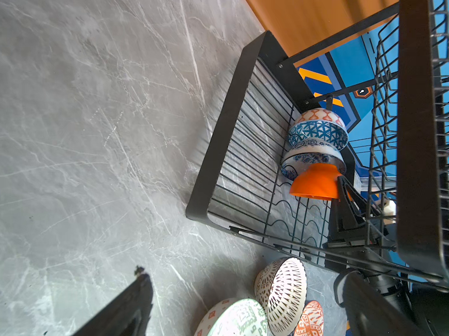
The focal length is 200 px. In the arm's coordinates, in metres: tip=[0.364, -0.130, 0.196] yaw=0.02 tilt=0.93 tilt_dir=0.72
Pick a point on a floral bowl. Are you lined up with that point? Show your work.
Floral bowl: at (310, 155)
Where the gripper would land, going straight down: (130, 231)
Error right in the picture ≈ 0.258 m
Error up in the picture ≈ 0.097 m
Picture right, in the arm's axes = (cos(yaw), sin(yaw)) = (cos(0.02), sin(0.02)) = (1.000, 0.020)
Picture up, in the arm's axes = (-sin(yaw), cos(yaw)) = (-0.020, 1.000)
Move = error right * picture right + error up * picture up = 0.258 * (1.000, 0.020) + 0.097 * (-0.020, 1.000) = (0.256, 0.102) m
Target = tip + move = (0.364, -0.130) + (0.256, 0.102) = (0.620, -0.028) m
Length of the move = sqrt(0.256^2 + 0.102^2) = 0.276 m
Lined up (within 0.02 m)? 0.276 >= 0.02, so no
